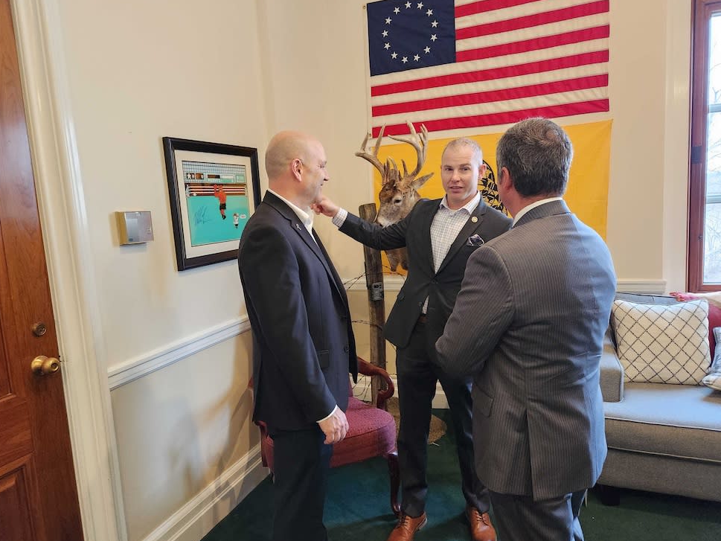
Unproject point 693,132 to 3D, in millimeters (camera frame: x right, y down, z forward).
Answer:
(2032, -846, 2857)

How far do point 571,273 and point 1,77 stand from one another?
5.77ft

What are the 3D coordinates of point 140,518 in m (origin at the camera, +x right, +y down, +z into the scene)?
(-0.89, 1.00, 1.90)

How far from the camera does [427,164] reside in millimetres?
3276

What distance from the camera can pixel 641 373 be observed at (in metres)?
2.49

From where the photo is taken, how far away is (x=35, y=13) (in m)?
1.49

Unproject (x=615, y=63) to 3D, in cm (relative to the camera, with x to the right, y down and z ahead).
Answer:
(154, -125, 281)

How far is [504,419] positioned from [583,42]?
2.60 metres

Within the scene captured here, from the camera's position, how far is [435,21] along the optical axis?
10.3ft

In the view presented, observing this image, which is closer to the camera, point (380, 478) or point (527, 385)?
point (527, 385)

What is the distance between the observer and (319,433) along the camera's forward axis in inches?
60.9

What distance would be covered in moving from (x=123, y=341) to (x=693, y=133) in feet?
10.9

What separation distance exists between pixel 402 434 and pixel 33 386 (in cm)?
142

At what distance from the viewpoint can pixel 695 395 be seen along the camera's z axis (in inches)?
90.6

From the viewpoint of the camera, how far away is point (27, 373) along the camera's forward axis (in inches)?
60.5

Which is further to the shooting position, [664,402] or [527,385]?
[664,402]

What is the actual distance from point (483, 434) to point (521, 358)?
268mm

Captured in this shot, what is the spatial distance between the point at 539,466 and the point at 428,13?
2.97 m

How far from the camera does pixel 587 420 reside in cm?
122

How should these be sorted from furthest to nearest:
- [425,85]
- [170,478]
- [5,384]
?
[425,85]
[170,478]
[5,384]

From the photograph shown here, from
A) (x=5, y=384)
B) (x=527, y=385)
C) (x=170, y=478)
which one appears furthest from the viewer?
(x=170, y=478)

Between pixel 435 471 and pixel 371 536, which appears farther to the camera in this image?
pixel 435 471

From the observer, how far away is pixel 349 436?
2.12m
